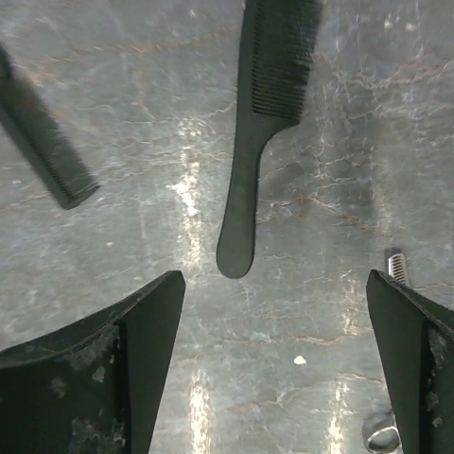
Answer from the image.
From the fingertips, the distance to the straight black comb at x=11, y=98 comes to 0.18 m.
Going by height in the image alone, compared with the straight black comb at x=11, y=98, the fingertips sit lower.
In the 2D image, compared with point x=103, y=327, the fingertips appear higher.
